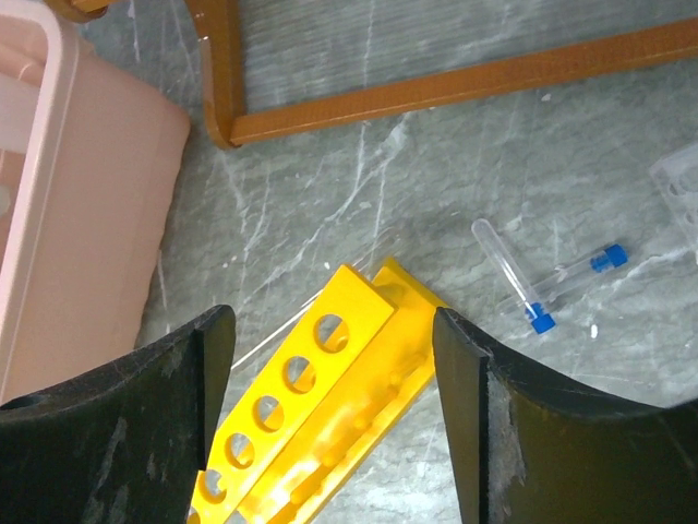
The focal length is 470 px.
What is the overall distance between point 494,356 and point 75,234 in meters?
0.306

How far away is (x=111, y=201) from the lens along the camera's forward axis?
340 mm

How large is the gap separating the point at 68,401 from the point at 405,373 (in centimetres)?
27.0

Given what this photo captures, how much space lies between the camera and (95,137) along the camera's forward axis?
1.008ft

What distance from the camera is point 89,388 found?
83mm

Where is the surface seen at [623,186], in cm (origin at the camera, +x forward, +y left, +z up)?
(29.1, -17.0, 4.7)

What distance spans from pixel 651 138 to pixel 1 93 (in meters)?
0.459

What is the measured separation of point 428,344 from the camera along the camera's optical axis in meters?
0.320

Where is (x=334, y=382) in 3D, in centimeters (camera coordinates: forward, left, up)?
(26.3, 0.8, -6.7)

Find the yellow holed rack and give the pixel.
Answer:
(338,382)

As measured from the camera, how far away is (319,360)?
0.264m

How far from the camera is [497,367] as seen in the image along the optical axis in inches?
3.61

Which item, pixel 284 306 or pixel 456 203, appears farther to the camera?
pixel 284 306

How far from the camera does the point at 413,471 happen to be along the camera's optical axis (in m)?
0.337

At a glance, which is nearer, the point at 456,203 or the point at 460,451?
the point at 460,451

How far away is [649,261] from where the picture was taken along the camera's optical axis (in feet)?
0.935
